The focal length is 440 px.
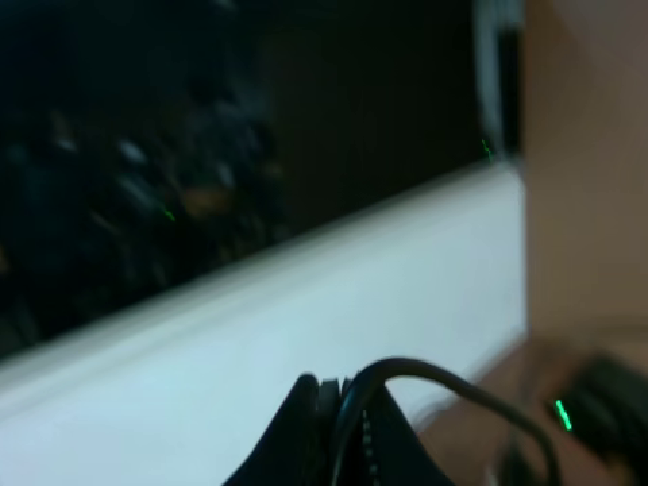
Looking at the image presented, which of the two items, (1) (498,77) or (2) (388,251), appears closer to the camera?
(2) (388,251)

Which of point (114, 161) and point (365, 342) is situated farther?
point (114, 161)

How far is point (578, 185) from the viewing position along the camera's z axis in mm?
783

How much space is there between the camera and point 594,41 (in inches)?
27.08

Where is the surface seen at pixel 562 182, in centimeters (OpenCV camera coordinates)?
(44.8, -11.3, 80.3)

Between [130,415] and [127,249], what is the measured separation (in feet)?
3.860

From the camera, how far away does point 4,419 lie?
15.04 inches

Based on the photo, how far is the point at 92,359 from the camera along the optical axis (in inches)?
16.65

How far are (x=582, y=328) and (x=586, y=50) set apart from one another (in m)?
0.528

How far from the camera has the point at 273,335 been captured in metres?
0.545

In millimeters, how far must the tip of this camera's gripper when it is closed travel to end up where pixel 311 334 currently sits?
497

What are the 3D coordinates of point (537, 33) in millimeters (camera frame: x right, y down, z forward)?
(375, -368, 748)

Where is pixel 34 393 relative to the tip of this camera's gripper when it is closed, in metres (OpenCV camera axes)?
(-0.259, 0.100, 0.299)

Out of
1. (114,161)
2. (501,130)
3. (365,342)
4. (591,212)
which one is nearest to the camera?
(365,342)

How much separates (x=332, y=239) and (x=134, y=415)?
1.057 feet

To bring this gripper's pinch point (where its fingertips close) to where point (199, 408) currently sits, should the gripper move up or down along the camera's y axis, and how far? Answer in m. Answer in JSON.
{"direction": "down", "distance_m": 0.152}

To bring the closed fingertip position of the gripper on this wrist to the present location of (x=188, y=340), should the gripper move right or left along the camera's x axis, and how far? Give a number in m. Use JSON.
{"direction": "left", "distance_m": 0.148}

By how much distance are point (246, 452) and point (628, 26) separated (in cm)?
82.4

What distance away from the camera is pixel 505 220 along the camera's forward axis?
2.791ft

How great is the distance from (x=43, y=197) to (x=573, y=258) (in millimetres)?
1457

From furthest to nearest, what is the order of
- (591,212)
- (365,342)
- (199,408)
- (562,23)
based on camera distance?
(591,212) > (562,23) > (365,342) > (199,408)

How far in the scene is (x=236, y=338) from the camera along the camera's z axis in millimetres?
514

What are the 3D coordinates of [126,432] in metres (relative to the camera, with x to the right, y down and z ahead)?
(-0.199, 0.192, 0.447)

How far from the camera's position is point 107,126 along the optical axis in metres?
1.427

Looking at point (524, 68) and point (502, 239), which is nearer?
point (524, 68)

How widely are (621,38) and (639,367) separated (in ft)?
1.942

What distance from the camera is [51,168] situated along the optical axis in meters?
1.369
